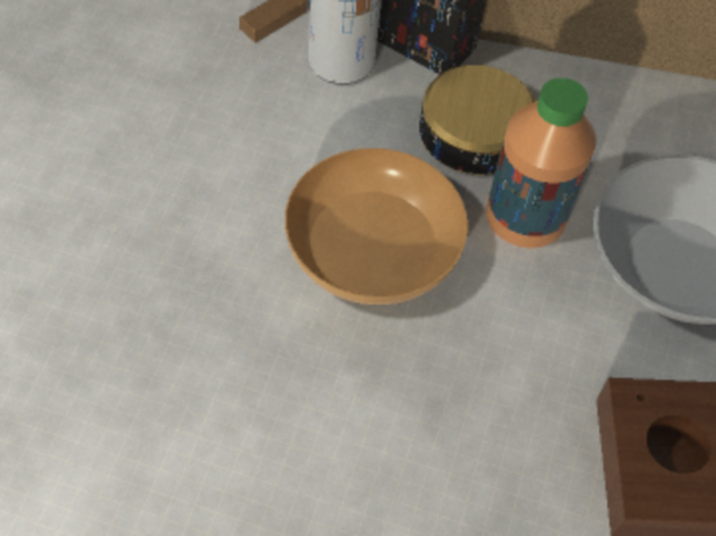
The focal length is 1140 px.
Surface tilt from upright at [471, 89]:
90°
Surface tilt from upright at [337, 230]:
90°
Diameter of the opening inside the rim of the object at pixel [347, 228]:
12.5 centimeters
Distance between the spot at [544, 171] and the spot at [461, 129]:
10.5 centimeters
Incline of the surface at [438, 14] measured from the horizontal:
89°
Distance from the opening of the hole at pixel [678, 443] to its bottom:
2.4 centimeters
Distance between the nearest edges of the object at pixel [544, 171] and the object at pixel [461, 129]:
1.0 centimeters
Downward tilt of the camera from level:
57°
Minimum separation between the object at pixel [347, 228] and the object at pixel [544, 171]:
2.4 centimeters
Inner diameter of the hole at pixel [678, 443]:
3.9 centimeters
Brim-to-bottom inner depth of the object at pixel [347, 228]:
2.8 centimeters
